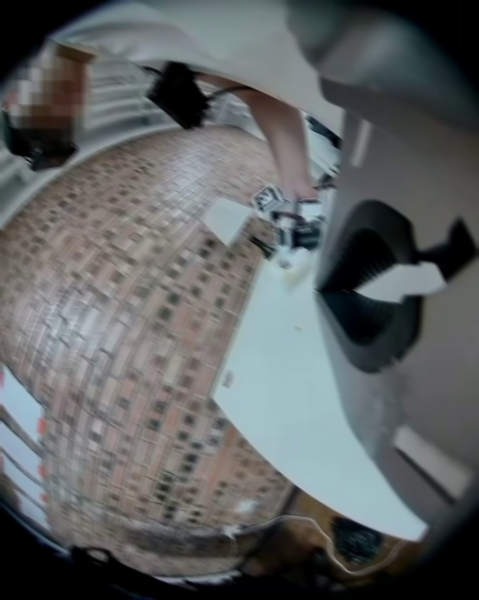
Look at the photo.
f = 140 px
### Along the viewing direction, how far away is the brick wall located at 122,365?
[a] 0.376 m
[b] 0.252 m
a

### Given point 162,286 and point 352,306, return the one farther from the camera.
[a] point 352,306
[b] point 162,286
b

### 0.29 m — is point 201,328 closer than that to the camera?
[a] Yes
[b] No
b

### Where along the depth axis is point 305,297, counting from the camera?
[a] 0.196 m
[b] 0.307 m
b

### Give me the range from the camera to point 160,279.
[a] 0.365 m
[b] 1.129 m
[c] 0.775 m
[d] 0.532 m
d

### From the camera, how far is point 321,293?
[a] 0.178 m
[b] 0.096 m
b

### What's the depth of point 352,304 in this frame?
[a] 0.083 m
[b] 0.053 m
a

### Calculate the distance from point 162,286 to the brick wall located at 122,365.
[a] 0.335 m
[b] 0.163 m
a

